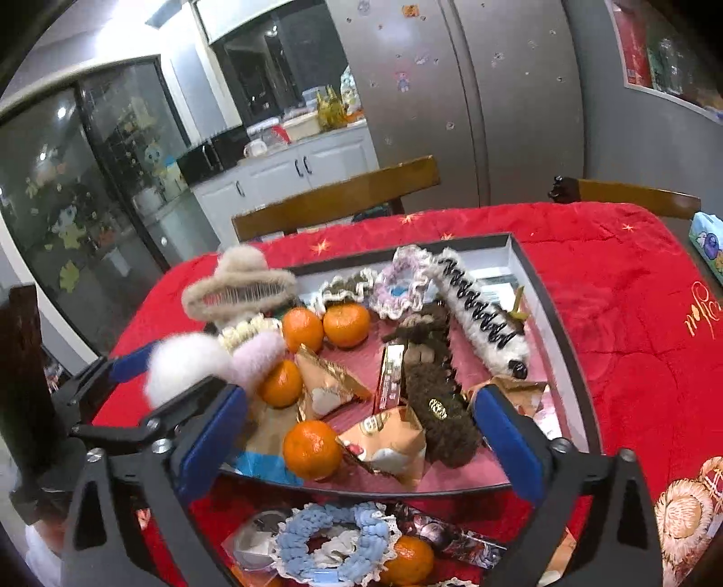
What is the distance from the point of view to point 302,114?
1322 mm

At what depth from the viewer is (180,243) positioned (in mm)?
1693

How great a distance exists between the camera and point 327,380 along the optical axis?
0.576ft

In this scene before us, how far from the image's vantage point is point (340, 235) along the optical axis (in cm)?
37.9

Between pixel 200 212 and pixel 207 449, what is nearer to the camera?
pixel 207 449

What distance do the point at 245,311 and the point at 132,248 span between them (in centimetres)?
168.4

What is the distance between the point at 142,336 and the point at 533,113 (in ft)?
4.278

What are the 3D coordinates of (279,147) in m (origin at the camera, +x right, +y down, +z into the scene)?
(-0.477, -0.936, 1.395)

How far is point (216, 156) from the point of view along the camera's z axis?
1.372 metres

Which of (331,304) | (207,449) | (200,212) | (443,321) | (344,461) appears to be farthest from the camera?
(200,212)

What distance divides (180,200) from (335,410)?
2157 millimetres

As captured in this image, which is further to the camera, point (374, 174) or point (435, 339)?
point (374, 174)

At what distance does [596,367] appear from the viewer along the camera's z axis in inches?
5.89

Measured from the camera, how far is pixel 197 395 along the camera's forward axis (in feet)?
0.366

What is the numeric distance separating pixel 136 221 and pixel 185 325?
154.8cm

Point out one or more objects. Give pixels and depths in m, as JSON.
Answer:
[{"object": "orange", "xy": [312, 449], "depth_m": 0.143}, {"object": "grey tray", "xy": [551, 331], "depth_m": 0.163}, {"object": "tan snack packet", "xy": [389, 445], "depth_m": 0.120}, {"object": "blue crocheted scrunchie", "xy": [332, 544], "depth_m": 0.100}]

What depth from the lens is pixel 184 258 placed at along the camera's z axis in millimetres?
1716

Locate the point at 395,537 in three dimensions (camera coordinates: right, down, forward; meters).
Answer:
(0.017, 0.111, 0.099)
